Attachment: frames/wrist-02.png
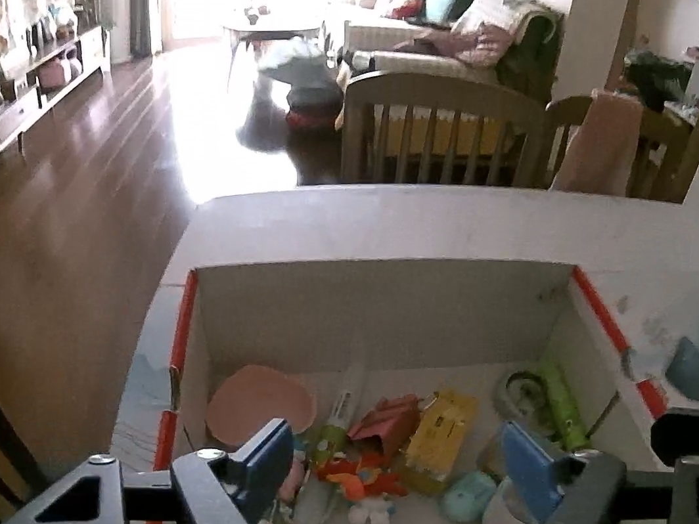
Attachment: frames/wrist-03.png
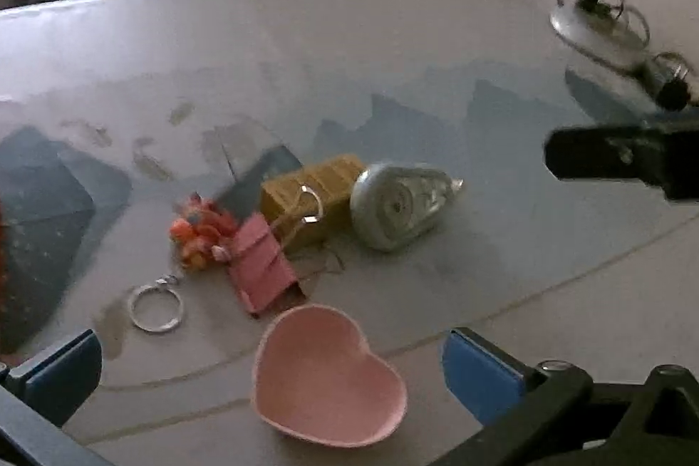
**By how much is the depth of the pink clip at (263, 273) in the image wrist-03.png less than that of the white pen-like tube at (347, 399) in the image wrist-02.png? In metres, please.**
0.082

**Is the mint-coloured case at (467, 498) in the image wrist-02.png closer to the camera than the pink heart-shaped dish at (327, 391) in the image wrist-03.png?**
No

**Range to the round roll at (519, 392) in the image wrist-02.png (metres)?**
0.383

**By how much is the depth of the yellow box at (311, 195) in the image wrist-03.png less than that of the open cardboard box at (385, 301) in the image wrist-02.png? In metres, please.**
0.047

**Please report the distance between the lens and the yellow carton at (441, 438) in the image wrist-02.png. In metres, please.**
0.317

